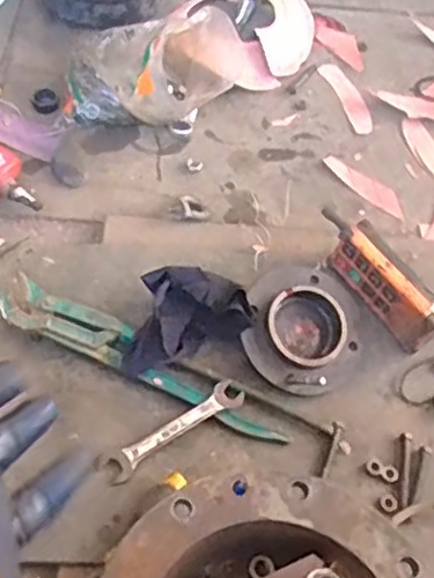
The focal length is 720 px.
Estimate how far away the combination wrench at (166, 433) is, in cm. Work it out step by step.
Edge pixels: (112, 474), (242, 390)
Real span parallel to the image plane ~ 17.2 cm
Apparent span = sqrt((242 - 112)**2 + (474 - 390)**2) = 155 px
Distance from the camera = focal length * real span / apparent span = 720 * 17.2 / 155 = 79.9 cm
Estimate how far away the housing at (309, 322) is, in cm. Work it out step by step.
Edge pixels: (302, 265), (302, 397)
Real span parallel to the image plane ~ 15.8 cm
Apparent span = 397 - 265 = 132 px
Distance from the camera = focal length * real span / apparent span = 720 * 15.8 / 132 = 86.2 cm
